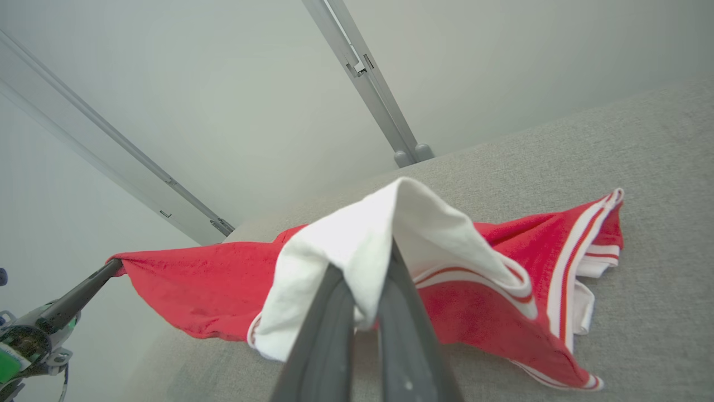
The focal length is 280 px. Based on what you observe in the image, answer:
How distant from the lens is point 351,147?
0.834 m

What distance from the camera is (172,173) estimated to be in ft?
3.987

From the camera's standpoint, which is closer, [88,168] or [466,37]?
[466,37]

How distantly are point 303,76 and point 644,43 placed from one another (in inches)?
27.87

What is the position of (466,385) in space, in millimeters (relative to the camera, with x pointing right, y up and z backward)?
(79, -135, -196)

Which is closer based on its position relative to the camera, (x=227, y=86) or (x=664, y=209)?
(x=664, y=209)

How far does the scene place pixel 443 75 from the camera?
613 millimetres

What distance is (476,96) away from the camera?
62.5 centimetres

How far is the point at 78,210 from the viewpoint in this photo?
31.89 inches

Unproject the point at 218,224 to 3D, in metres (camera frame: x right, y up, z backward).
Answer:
(-0.701, -0.126, -1.383)

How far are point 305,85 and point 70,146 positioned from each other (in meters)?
0.784

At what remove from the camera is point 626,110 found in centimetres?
30.2

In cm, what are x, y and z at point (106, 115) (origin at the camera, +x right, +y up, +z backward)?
(-101.1, 34.0, -106.8)

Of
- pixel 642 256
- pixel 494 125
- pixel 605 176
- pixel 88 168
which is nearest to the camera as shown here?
pixel 642 256

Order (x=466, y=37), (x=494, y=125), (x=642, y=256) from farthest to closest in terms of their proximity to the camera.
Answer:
(x=494, y=125)
(x=466, y=37)
(x=642, y=256)

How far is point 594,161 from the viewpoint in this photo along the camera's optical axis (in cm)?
26.8

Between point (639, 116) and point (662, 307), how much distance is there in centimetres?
22.6

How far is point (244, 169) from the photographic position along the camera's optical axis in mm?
1053

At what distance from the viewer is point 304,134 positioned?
85.0 cm

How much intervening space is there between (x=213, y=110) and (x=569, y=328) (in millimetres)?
1011

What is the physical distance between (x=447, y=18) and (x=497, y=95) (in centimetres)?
19.8

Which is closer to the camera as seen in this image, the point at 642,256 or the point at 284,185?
the point at 642,256

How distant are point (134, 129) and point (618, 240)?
142.9 centimetres
